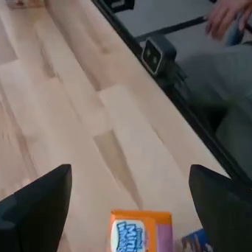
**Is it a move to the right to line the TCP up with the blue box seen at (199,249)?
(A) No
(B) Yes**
B

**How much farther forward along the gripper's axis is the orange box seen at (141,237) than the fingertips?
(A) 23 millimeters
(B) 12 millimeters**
A

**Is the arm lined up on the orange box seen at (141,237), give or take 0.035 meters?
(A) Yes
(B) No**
B

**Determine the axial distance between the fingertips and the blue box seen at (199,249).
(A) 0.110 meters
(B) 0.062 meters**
B

